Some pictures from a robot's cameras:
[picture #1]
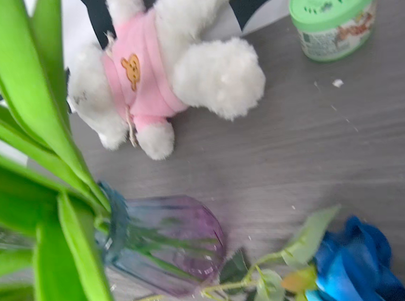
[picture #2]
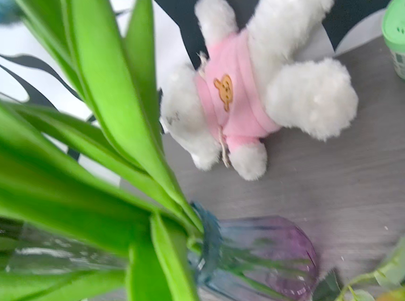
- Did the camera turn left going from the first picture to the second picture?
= yes
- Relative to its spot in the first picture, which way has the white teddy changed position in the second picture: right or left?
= right
